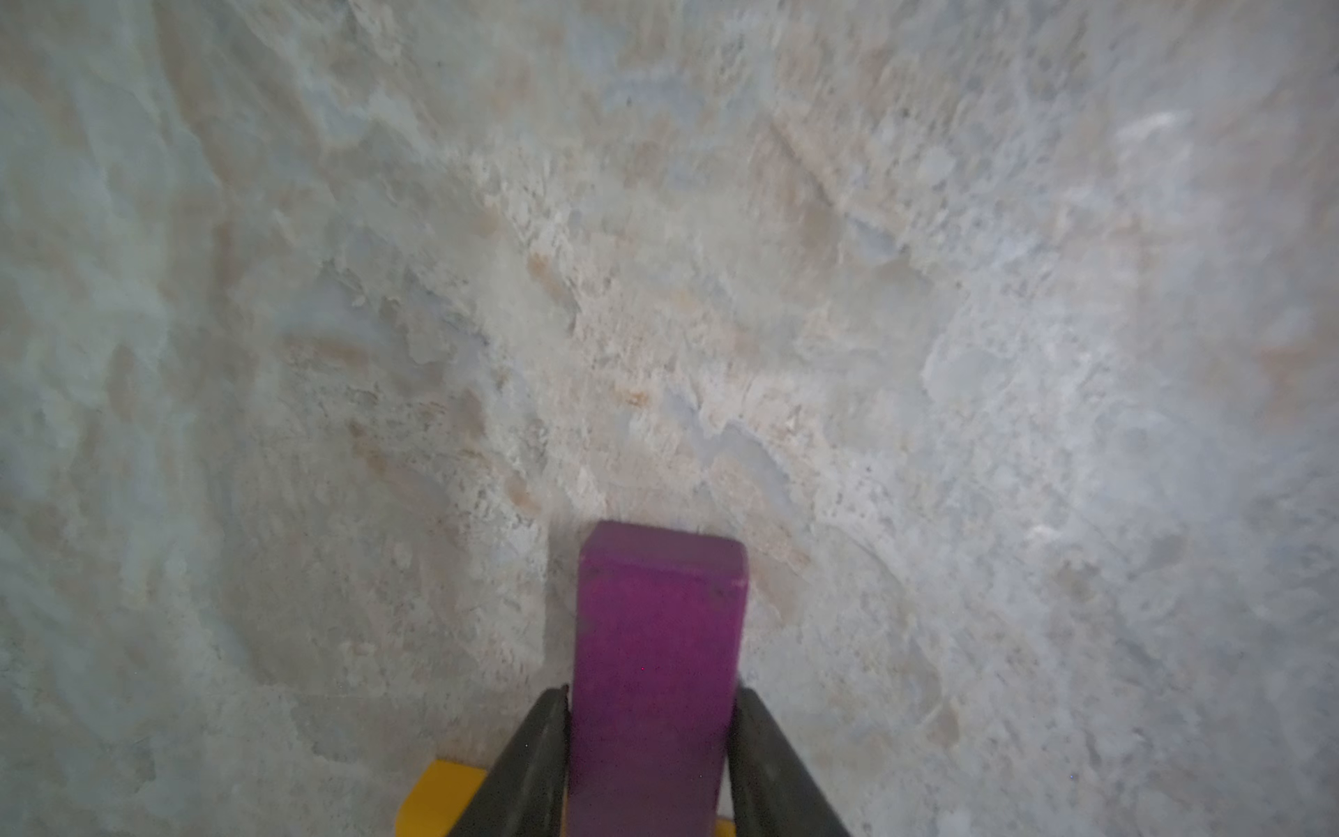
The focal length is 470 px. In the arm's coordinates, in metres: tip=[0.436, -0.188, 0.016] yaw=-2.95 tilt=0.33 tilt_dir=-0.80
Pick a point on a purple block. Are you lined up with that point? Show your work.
Purple block: pixel (662, 585)
Where the gripper would land: (651, 705)
Error right in the image ≈ 0.004 m
Error up in the image ≈ 0.030 m
Image right, in the arm's axes = (cos(yaw), sin(yaw)) = (cos(-2.95), sin(-2.95)) = (-0.982, -0.190)
Image up, in the arm's axes = (-sin(yaw), cos(yaw)) = (0.190, -0.982)
Move = error right × image right + error up × image up = 0.004 × (-0.982, -0.190) + 0.030 × (0.190, -0.982) = (0.002, -0.030) m
Target = tip + move = (0.436, -0.188) + (0.002, -0.030) = (0.438, -0.218) m
Distance to move = √(0.002² + (-0.030)²) = 0.030 m
Lined up (within 0.02 m)? 0.030 ≥ 0.02, so no
